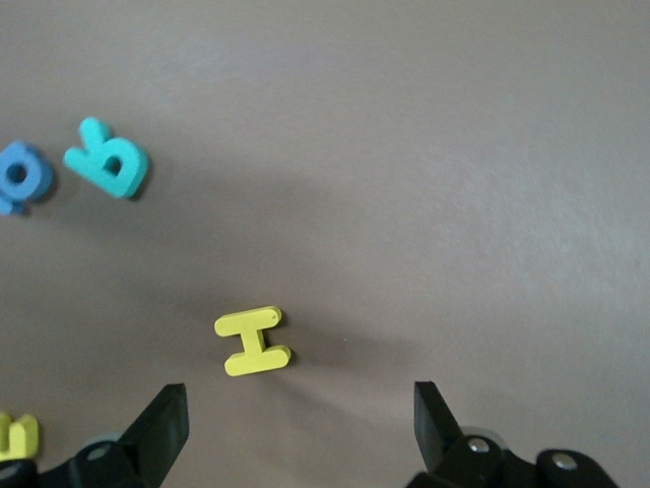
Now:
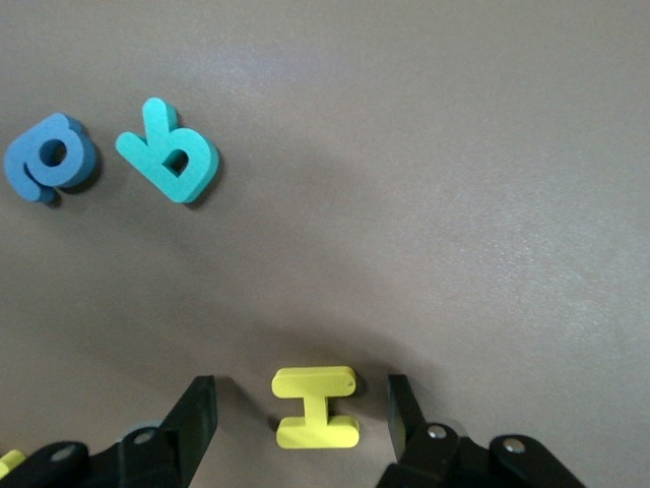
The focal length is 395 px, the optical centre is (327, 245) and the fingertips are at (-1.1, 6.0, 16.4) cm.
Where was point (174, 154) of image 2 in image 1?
[110, 159]
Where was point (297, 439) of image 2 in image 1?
[241, 367]
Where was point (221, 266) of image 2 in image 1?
[163, 243]
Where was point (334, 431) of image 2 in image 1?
[268, 356]
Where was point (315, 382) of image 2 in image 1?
[247, 320]
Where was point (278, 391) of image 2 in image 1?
[220, 332]
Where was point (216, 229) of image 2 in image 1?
[155, 214]
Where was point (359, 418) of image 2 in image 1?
[289, 345]
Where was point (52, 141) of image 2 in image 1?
[15, 164]
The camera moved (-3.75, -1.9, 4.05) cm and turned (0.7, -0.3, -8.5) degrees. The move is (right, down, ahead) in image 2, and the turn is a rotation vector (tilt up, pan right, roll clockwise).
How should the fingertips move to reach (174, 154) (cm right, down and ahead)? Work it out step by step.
Match in image 1: (110, 159)
Lens distortion: small
Without the rotation = (110, 159) rotated by (-0.7, 0.3, 8.5) degrees = (128, 133)
Shift in x = 128 - 174 = -46 px
Pixels from centre = 128 - 327 = -199 px
Depth = (focal length * move right - pixels from centre * move ahead) / shift = (395 * (-3.75) - (-199) * 4.05) / (-46) = (-1481.25 - (-805.95)) / (-46) = -675.3 / (-46) = 14.7 cm
Right of the camera = (x - centre x) * depth / focal length = (174 - 327) * 14.7 / 395 = -5.7 cm
Down from the camera = (y - centre y) * depth / focal length = (154 - 245) * 14.7 / 395 = -3.4 cm
From the fingertips = (right, down, depth) - fingertips = (-5.7, -3.4, 14.7) - (-1.1, 6.0, 16.4) = (-4.6, -9.4, -1.7) cm
Between the fingers? no
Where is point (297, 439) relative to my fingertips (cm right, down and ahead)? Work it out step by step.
Match in image 1: (241, 367)
Lens distortion: small
Without the rotation = (241, 367) rotated by (-0.7, 0.3, 8.5) degrees = (225, 358)
Shift in y = 358 - 439 = -81 px
Pixels from centre = 358 - 245 = 113 px
Depth = (focal length * move down - pixels from centre * move ahead) / shift = (395 * (-1.9) - 113 * 4.05) / (-81) = (-750.5 - 457.65) / (-81) = -1208.15 / (-81) = 14.9 cm
Right of the camera = (x - centre x) * depth / focal length = (297 - 327) * 14.9 / 395 = -1.1 cm
Down from the camera = (y - centre y) * depth / focal length = (439 - 245) * 14.9 / 395 = 7.3 cm
From the fingertips = (right, down, depth) - fingertips = (-1.1, 7.3, 14.9) - (-1.1, 6.0, 16.4) = (0.0, 1.3, -1.5) cm
Between the fingers? maybe
